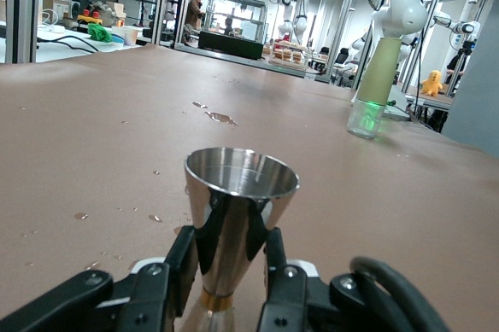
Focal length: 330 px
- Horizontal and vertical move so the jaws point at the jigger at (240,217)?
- Right 6 mm; up 34 mm.
